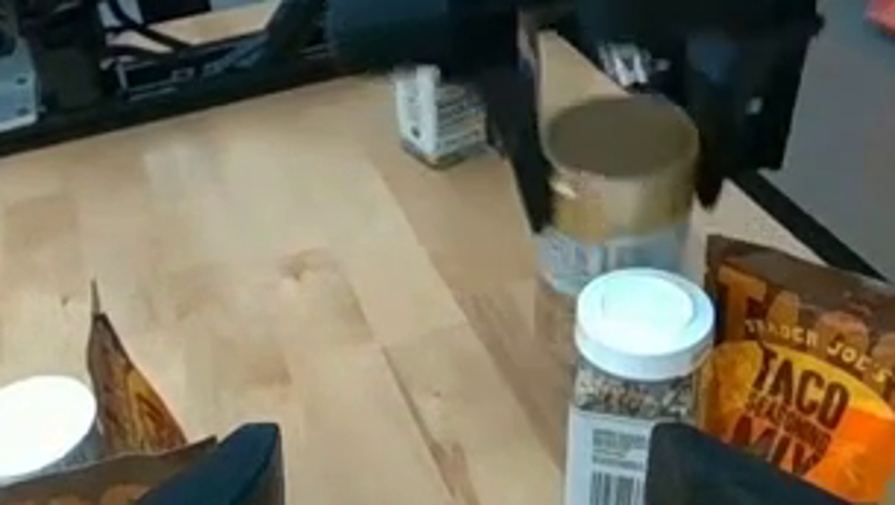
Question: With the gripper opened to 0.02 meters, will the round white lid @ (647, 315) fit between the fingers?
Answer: No

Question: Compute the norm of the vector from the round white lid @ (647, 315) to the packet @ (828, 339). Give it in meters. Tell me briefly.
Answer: Just about 0.057 meters.

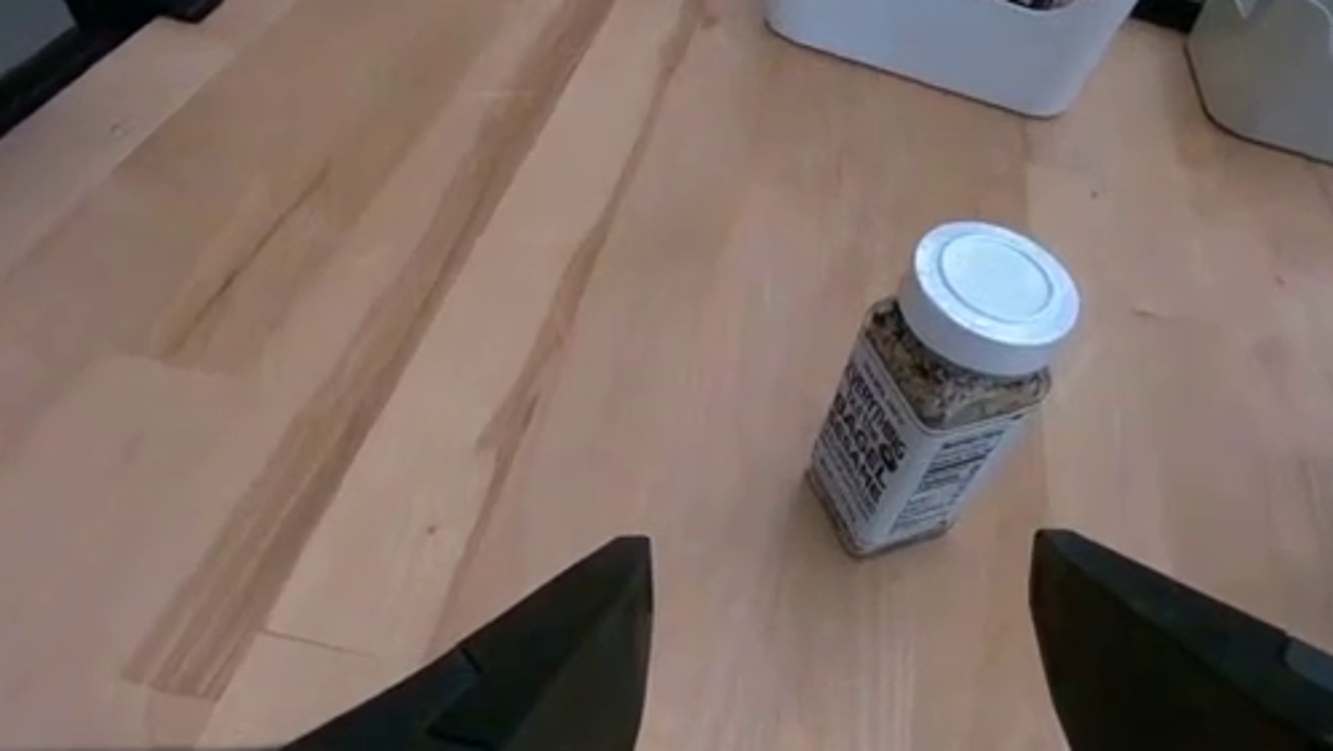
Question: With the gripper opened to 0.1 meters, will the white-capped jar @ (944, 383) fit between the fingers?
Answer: Yes

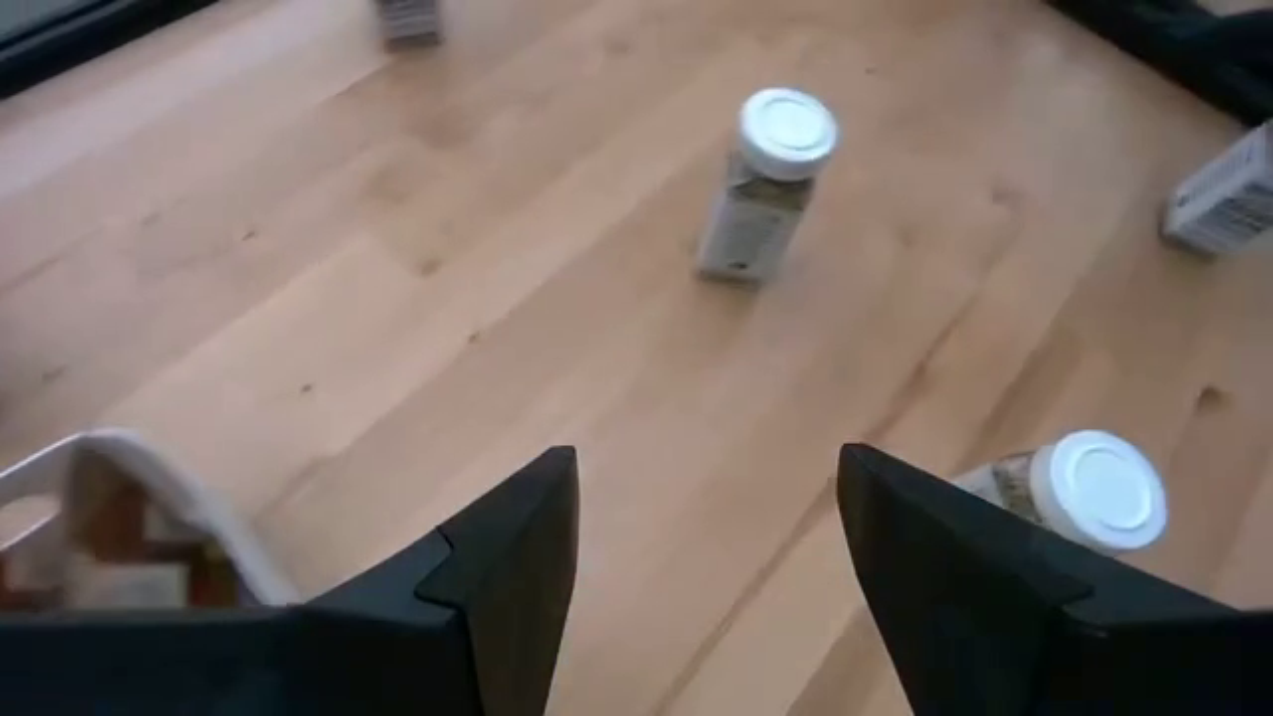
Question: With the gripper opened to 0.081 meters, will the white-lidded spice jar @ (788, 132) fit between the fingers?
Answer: Yes

